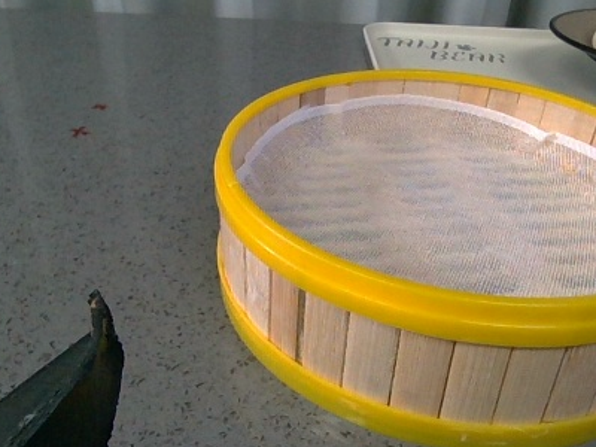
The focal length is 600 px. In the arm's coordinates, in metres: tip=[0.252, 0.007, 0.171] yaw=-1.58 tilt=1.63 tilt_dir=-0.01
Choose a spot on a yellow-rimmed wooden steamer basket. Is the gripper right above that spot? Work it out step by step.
Yellow-rimmed wooden steamer basket: pixel (458, 368)
Spot straight below the gripper: below the picture
Gap right in the picture: about 0.040 m
Gap up in the picture: about 0.067 m
Picture right, in the arm's axes = (cos(yaw), sin(yaw)) = (cos(-1.58), sin(-1.58)) = (-0.009, -1.000)
Picture up, in the arm's axes = (-sin(yaw), cos(yaw)) = (1.000, -0.009)
Move = gap right * picture right + gap up * picture up = 0.040 * (-0.009, -1.000) + 0.067 * (1.000, -0.009) = (0.067, -0.041) m
Goal = tip + move = (0.252, 0.007) + (0.067, -0.041) = (0.319, -0.034) m
Distance to move = sqrt(0.067^2 + (-0.041)^2) = 0.079 m
Lined up (within 0.02 m)? 0.079 >= 0.02, so no
